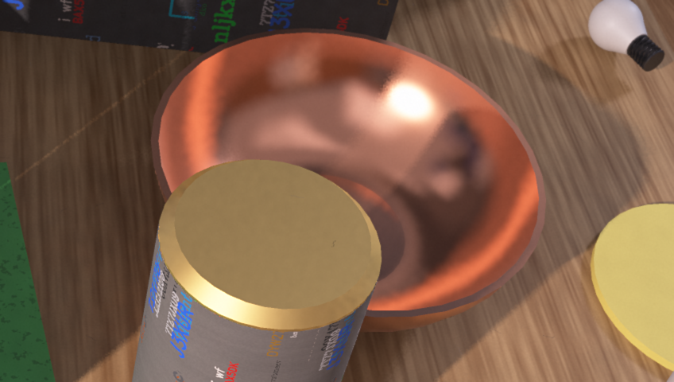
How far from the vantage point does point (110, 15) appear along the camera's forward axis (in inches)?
23.51

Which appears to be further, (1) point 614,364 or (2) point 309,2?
(2) point 309,2

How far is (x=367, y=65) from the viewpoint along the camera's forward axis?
1.907 feet

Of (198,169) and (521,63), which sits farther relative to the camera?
(521,63)

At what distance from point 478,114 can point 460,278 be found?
3.08 inches

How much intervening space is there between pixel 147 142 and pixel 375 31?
0.123m

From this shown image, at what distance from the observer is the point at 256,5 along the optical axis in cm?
60.0

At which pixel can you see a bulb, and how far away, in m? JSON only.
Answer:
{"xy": [624, 33], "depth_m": 0.668}

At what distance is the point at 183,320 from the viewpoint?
372mm

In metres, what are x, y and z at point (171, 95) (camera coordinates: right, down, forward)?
(-0.066, -0.038, 0.525)

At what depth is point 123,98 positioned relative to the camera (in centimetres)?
58.6

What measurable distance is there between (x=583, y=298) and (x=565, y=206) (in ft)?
0.177

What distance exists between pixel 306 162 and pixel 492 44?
0.484ft

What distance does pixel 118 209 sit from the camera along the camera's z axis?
1.768ft

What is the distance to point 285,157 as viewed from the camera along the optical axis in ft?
1.882

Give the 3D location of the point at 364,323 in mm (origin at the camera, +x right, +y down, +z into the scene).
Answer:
(10, 48, 472)

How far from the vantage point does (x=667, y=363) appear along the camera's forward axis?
0.540 m
